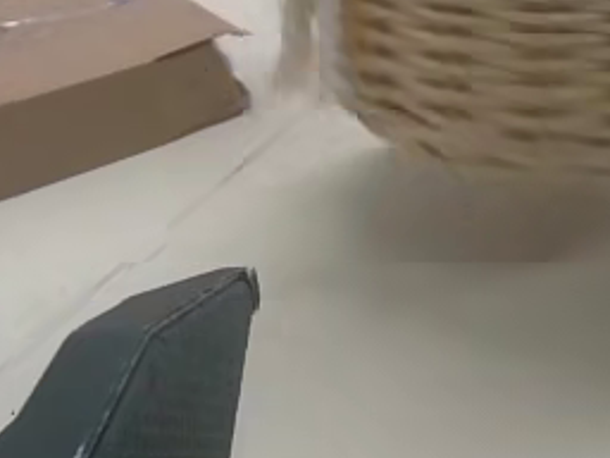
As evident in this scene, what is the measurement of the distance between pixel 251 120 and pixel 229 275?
41.9 centimetres

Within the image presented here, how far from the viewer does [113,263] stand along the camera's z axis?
41.0 centimetres

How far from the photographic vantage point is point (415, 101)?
32.7 cm

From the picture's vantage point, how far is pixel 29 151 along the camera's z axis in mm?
467

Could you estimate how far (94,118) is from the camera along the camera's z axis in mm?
473

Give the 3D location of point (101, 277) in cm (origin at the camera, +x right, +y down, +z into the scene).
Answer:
(-8.1, 2.0, 40.2)

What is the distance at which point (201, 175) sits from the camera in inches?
18.30

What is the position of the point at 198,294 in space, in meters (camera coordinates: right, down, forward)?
(-0.009, 0.006, 0.089)

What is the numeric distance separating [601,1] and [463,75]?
52 mm

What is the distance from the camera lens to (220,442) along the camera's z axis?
88mm

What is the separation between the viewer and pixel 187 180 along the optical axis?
0.462 meters

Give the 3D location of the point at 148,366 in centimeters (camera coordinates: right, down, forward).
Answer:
(-1.2, 1.1, 7.5)

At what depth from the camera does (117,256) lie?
0.413 m

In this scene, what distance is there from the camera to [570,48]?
0.959 ft
